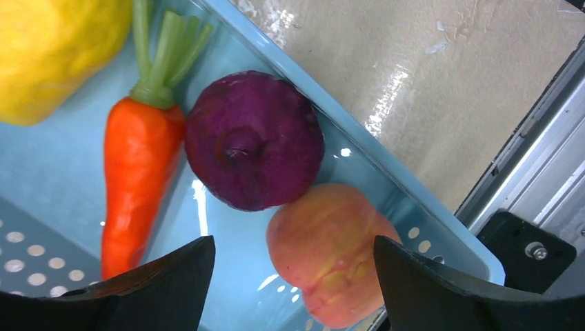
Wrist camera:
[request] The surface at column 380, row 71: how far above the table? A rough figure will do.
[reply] 0.00 metres.
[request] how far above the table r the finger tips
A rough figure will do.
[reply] 0.07 metres.
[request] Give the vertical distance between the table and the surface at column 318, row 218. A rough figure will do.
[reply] 0.06 metres.
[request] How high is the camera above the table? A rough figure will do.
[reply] 0.20 metres.
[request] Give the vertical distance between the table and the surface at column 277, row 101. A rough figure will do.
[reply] 0.05 metres.
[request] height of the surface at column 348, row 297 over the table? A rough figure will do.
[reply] 0.07 metres.
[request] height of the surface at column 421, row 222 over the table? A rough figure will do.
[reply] 0.02 metres.
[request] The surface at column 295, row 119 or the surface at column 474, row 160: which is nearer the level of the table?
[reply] The surface at column 474, row 160.
